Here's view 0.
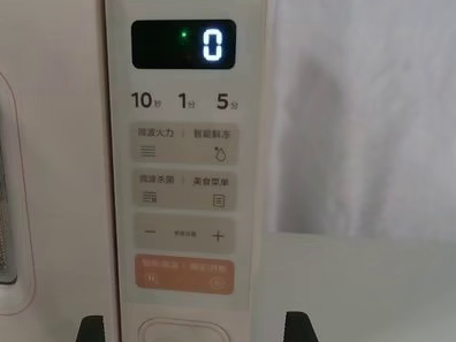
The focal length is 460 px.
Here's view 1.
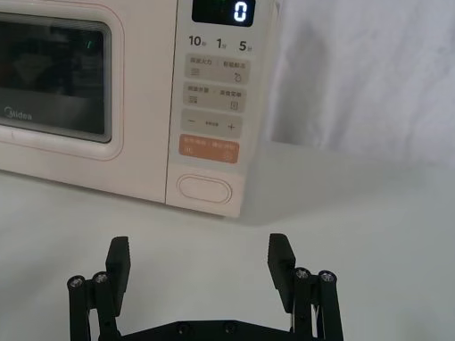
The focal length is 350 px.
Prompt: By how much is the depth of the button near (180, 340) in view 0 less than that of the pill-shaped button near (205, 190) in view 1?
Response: 8.1 cm

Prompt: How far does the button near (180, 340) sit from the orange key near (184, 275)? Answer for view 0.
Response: 4.7 cm

